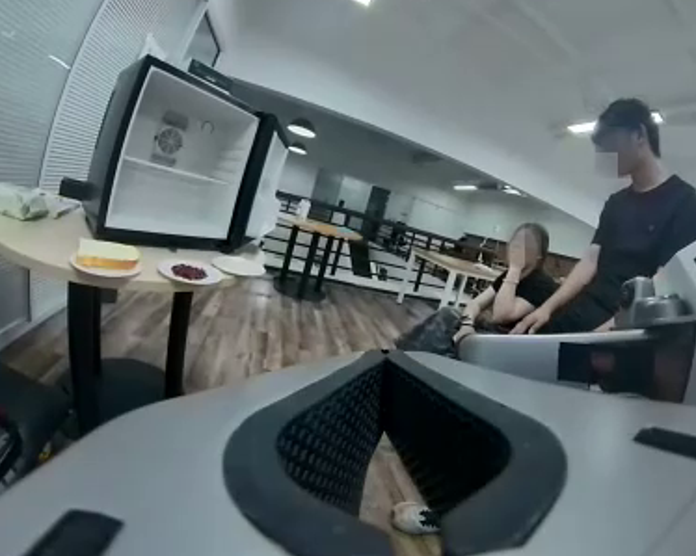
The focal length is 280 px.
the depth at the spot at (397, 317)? Maybe 10.2 ft.
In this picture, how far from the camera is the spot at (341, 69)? The spot at (341, 69) sits about 9.8 ft away.
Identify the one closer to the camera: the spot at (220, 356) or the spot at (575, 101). The spot at (220, 356) is nearer.
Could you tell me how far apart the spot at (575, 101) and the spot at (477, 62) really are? approx 5.5 ft
